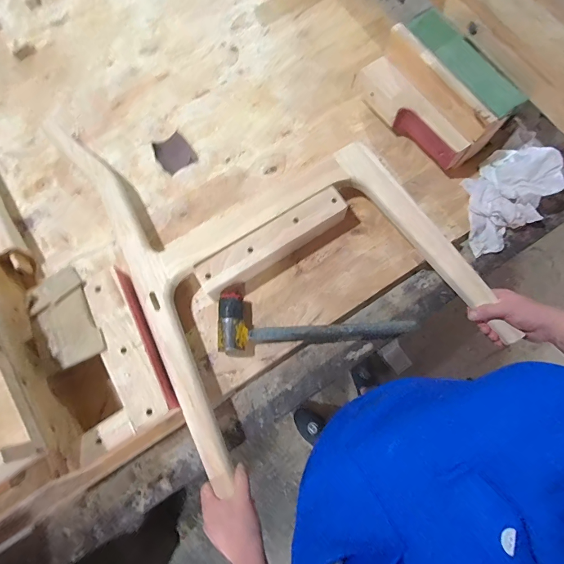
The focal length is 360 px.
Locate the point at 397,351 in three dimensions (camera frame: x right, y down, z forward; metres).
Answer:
(0.426, 0.257, 1.317)

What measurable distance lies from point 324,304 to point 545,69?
51.9cm

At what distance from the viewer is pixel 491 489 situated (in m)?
0.201

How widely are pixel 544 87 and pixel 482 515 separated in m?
0.676

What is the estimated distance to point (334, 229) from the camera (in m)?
0.667

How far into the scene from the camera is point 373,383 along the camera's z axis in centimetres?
129.5

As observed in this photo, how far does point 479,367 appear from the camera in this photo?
4.158ft

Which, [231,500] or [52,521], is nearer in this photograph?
[231,500]

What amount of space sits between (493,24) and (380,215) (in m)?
0.367

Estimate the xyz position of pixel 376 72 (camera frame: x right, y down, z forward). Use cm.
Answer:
(17.6, -39.1, 66.5)

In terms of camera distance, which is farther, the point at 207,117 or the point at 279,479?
the point at 279,479

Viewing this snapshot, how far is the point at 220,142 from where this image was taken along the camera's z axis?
2.371ft

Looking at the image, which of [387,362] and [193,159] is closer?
[193,159]

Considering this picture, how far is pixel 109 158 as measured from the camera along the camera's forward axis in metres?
0.718

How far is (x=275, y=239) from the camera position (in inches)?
23.71

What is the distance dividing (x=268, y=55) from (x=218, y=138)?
0.749 ft

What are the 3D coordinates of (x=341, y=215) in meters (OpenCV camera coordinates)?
(0.110, -0.124, 0.665)

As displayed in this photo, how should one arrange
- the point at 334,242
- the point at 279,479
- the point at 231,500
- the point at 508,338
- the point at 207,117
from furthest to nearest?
the point at 279,479
the point at 207,117
the point at 334,242
the point at 508,338
the point at 231,500

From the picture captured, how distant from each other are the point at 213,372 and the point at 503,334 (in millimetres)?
468

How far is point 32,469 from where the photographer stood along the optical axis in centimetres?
43.6

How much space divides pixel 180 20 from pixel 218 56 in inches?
5.58

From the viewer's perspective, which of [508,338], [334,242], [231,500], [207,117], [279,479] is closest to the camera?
[231,500]

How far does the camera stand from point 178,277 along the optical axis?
23.67 inches
